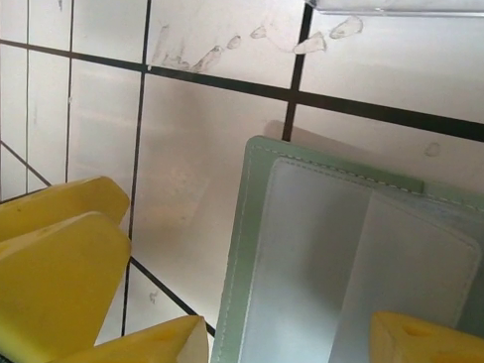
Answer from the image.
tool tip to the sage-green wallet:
0.03 m
